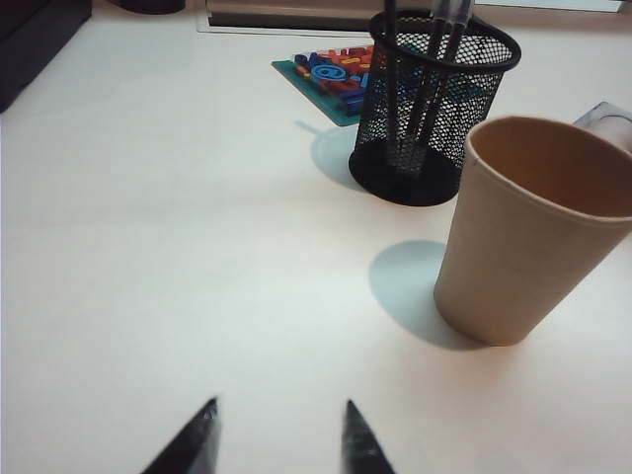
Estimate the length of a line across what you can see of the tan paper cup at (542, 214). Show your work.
True size ≈ 10.7 cm
Opposite edges: (515, 342), (562, 122)
Size in pixels = √((562 - 515)² + (342 - 122)²) = 225 px
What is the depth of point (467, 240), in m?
0.197
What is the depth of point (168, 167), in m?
0.304
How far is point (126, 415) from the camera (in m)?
0.181
